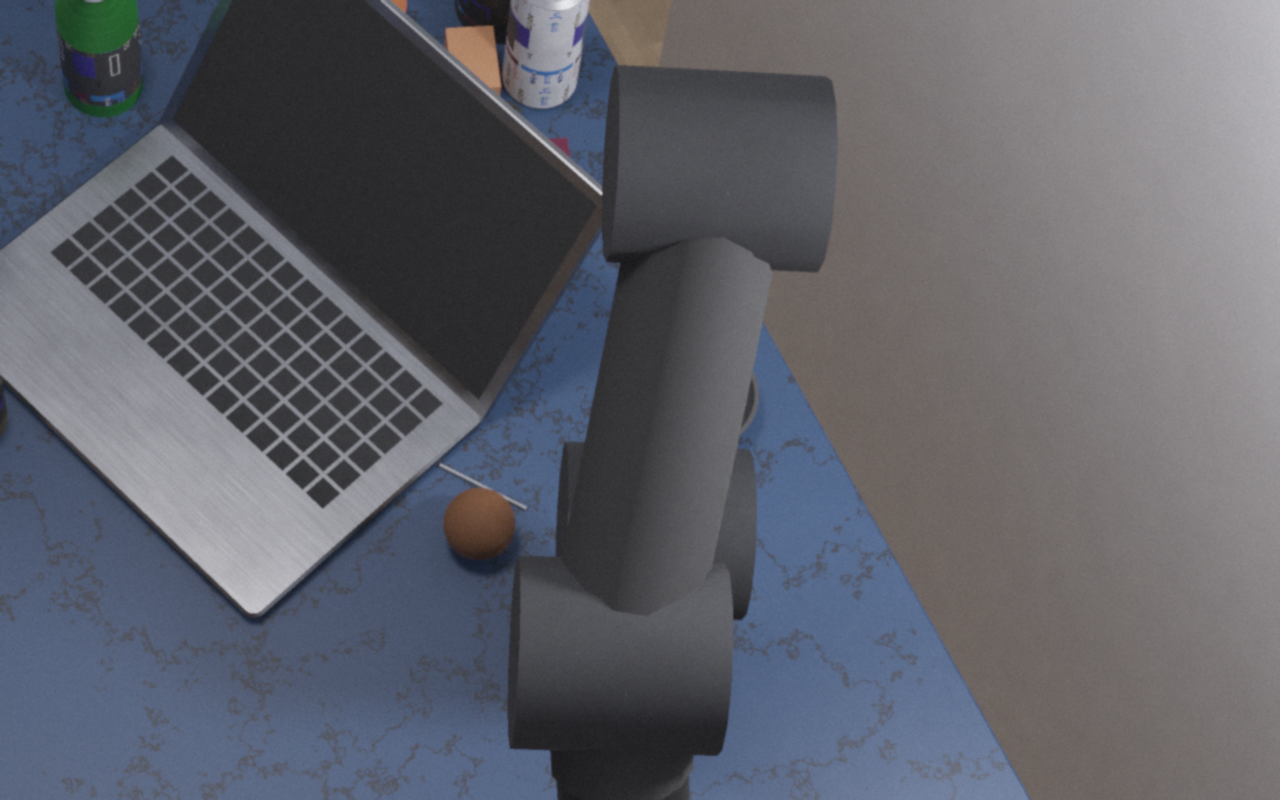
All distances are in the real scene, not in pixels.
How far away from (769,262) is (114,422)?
622 millimetres

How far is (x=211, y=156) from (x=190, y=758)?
0.429 meters

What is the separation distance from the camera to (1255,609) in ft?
7.465

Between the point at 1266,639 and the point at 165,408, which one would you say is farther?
the point at 1266,639

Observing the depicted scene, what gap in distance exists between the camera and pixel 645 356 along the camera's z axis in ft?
5.254

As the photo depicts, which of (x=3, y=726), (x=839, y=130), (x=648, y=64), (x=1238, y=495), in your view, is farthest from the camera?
(x=648, y=64)

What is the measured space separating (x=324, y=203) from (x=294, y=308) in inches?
2.90

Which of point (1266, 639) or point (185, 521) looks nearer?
point (185, 521)

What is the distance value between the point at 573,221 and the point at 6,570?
1.410ft

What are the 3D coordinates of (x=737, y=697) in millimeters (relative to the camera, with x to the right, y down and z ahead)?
(63, 193, 2038)

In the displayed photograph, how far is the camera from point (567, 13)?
211.0 centimetres

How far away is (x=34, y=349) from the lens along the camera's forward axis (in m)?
2.084

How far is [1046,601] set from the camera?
2.634m

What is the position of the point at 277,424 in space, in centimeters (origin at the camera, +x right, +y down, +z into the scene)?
(-24.0, 1.6, 207.6)

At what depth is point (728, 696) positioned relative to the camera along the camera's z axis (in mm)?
1617

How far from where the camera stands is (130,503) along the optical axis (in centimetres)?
204.4

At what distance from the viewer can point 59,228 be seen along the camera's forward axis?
2125 mm

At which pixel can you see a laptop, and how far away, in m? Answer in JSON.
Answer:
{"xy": [293, 287], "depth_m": 2.124}
